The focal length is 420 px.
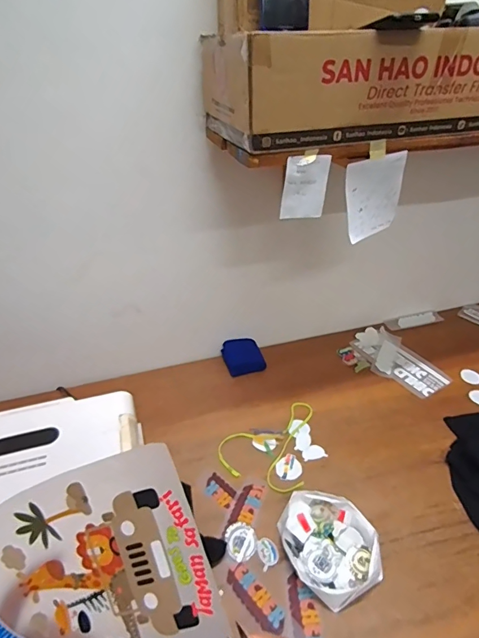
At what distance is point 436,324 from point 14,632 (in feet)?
4.570

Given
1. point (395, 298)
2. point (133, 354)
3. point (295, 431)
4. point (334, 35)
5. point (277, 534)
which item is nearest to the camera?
point (334, 35)

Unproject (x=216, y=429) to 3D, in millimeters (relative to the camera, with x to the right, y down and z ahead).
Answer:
(-58, 281, 1052)

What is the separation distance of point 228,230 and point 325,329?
0.455 metres

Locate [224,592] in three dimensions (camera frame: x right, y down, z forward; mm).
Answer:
(-27, 498, 756)

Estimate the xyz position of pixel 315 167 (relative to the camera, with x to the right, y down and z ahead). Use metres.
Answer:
(0.127, -0.253, 0.697)

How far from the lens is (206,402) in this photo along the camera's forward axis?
1.124 meters

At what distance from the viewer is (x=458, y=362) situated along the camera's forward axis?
1249 mm

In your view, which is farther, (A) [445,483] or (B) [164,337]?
(B) [164,337]

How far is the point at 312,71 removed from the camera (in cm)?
61.3

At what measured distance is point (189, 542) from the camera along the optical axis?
0.934 feet

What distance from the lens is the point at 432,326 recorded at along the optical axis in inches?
55.05

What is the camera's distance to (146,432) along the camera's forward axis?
1.034 meters

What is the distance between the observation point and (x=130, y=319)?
1176 mm

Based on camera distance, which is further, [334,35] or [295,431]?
[295,431]

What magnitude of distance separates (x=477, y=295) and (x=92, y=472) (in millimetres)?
1554

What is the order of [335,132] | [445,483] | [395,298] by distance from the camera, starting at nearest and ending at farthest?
[335,132]
[445,483]
[395,298]

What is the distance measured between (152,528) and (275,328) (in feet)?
3.339

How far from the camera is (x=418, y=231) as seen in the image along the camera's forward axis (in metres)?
1.248

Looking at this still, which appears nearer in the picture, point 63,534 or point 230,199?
point 63,534

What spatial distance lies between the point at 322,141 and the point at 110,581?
648 millimetres

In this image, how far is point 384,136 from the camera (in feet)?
2.305

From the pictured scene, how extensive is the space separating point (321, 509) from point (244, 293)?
616mm
